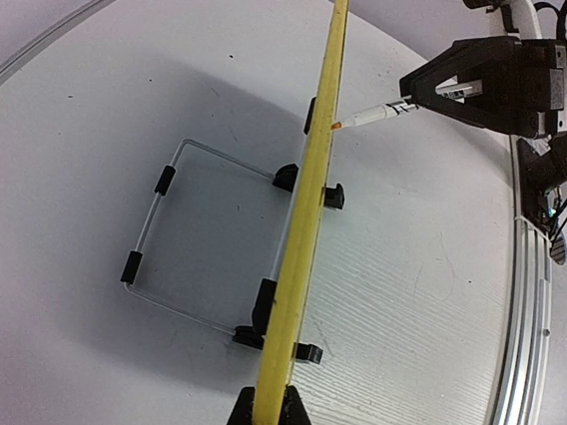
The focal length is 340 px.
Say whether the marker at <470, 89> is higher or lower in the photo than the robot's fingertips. higher
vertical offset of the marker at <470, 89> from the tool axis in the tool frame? up: 89 mm
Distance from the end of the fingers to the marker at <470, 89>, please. approx. 222 mm
